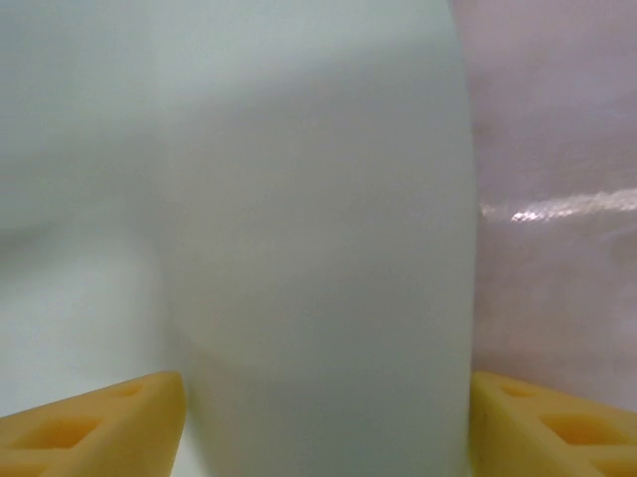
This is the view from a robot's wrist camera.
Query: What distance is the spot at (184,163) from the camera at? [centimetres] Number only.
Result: 9.8
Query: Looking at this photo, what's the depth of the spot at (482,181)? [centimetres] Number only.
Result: 9.1
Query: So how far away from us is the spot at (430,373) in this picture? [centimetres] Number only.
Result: 8.8
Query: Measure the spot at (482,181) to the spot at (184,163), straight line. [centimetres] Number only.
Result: 7.2
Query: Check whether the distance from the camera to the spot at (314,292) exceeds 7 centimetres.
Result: yes
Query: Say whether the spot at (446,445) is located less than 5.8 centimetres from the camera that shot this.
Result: no
